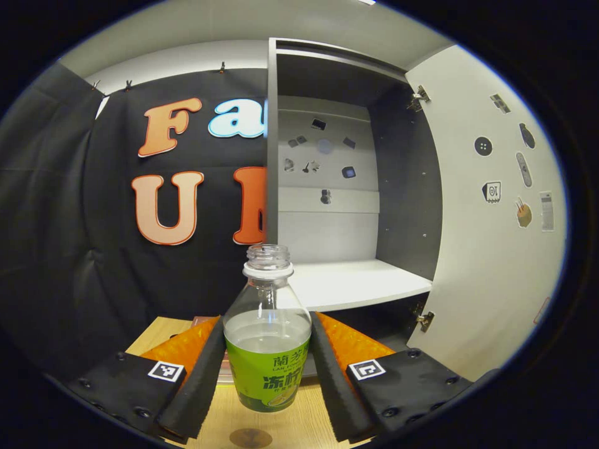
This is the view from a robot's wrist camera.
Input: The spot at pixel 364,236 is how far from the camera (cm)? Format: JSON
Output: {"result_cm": 61}
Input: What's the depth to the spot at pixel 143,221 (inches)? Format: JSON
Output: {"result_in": 24}
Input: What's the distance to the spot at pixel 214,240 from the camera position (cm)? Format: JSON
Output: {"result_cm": 67}
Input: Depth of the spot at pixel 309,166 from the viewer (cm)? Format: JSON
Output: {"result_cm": 57}
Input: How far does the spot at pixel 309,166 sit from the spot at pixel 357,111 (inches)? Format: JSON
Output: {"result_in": 13}
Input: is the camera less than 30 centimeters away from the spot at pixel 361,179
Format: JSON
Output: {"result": false}
